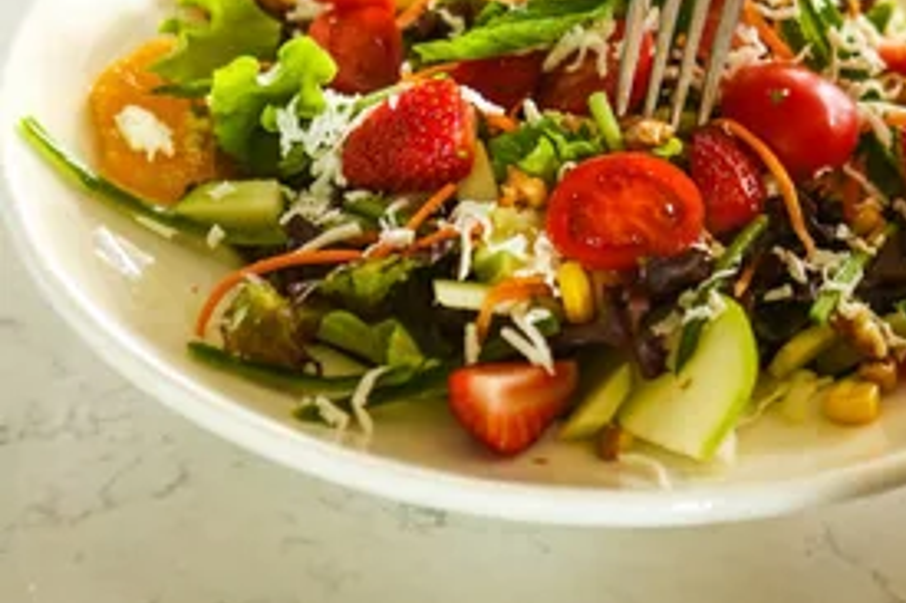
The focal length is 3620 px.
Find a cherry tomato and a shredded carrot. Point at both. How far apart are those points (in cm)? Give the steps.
Cherry tomato: at (624, 212), depth ≈ 69.2 cm
Shredded carrot: at (275, 268), depth ≈ 70.4 cm
Offset across the image ≈ 6.9 cm
Depth offset = 70.4 - 69.2 = 1.2 cm
Straight-line distance = √(offset across the image² + depth offset²) = √(6.9² + 1.2²) = 7.0 cm
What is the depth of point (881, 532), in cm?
69.9
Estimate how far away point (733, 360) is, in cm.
67.8
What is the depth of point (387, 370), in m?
0.676
